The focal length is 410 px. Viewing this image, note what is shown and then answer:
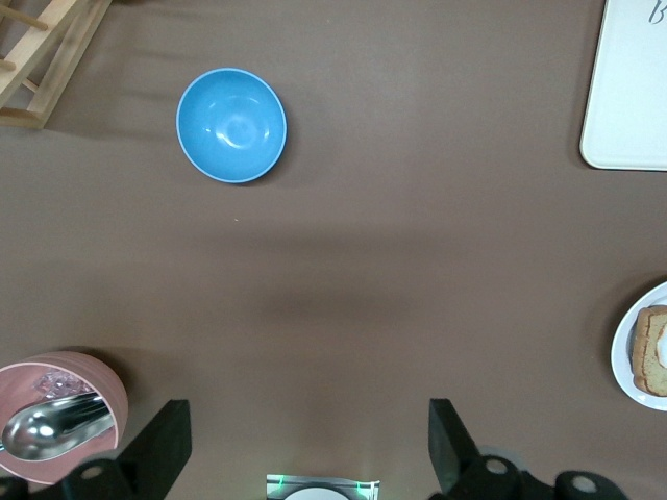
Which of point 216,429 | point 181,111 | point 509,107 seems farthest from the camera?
point 216,429

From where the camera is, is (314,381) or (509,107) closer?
(509,107)

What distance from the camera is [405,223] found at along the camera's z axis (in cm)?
57.0

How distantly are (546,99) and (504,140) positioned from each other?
7.2 centimetres

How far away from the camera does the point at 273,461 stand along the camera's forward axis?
2.212 ft

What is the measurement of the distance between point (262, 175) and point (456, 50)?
301 millimetres

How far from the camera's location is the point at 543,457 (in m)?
0.67

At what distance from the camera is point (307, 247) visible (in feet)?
1.90

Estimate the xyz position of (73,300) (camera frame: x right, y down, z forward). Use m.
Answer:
(-0.399, 0.069, 0.606)

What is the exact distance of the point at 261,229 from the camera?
0.57m

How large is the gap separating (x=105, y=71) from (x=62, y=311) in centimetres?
35.9

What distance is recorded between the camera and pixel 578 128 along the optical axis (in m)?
0.53

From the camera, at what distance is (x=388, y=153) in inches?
21.49

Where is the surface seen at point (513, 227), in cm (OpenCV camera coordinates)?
(25.0, -3.8, 56.9)

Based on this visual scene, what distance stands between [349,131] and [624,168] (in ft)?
1.24

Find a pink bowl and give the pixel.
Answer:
(77, 380)

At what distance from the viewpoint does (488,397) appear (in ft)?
2.09

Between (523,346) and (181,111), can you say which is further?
(523,346)
